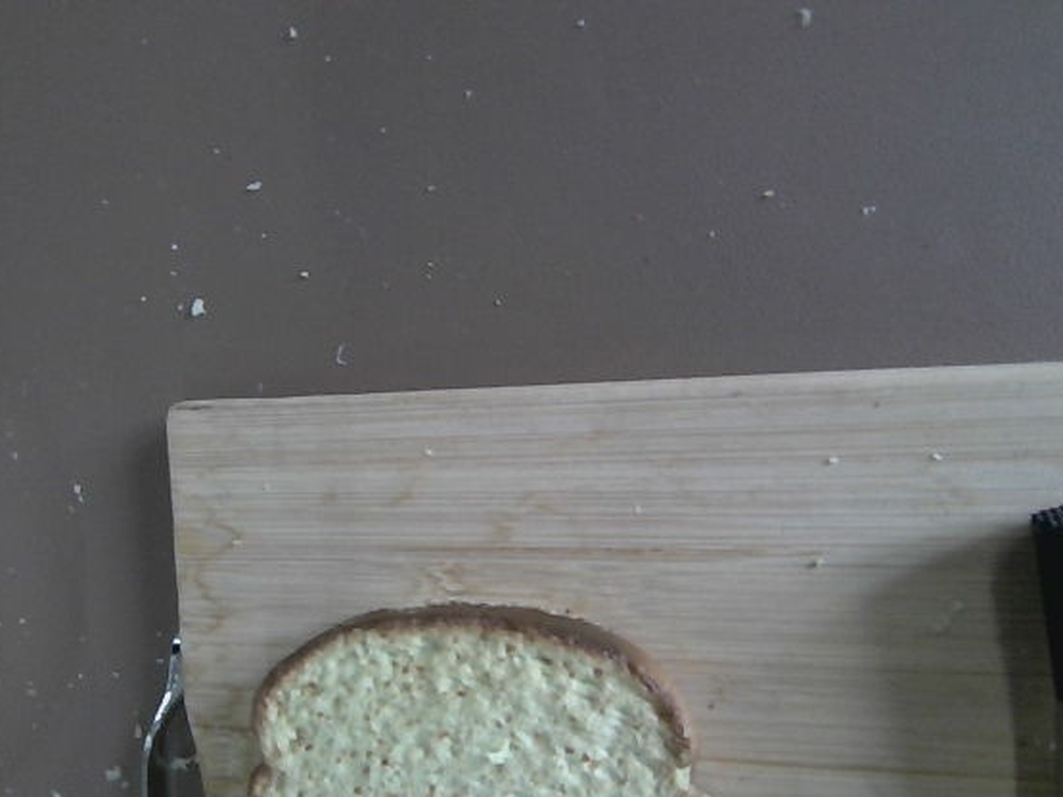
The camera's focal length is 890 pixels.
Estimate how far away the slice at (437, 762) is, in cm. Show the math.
Physical size ≈ 9.9 cm
Edge pixels: (265, 762), (690, 762)
Apparent size = 690 − 265 = 425 px
Depth = focal length × physical size ÷ apparent size = 890 × 9.9 ÷ 425 = 20.7 cm
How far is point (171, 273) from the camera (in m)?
0.247
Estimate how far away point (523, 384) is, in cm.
22.5
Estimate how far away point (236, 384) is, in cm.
24.5
